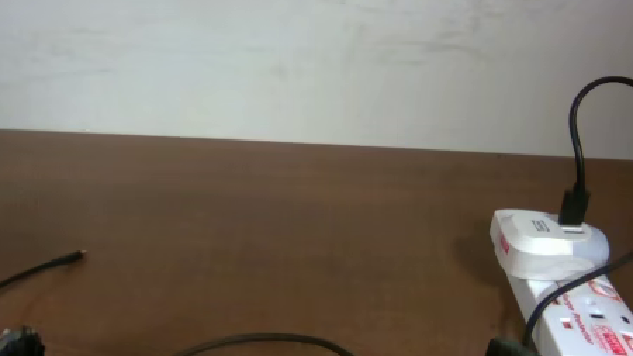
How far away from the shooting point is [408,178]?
0.555 meters

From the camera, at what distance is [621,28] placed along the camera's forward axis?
0.551 meters

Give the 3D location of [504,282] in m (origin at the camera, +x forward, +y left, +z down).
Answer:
(0.391, -0.153, 0.086)

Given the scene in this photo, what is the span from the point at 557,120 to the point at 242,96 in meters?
0.399

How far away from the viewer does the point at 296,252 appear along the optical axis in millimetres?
413

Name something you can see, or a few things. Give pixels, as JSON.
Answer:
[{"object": "cable", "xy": [270, 338]}]

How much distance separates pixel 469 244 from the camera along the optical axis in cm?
43.7

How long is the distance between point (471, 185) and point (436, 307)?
22.5 cm

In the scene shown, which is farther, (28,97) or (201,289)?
(28,97)

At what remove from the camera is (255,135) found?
636mm

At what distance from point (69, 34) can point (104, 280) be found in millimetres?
389

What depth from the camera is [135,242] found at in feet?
1.359

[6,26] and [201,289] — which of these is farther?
[6,26]

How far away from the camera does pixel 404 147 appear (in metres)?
0.631

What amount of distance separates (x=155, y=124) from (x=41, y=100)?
176 mm

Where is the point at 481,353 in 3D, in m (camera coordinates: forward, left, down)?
(0.322, -0.112, 0.120)

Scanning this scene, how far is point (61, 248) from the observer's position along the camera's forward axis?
1.317 feet

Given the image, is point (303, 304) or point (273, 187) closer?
point (303, 304)
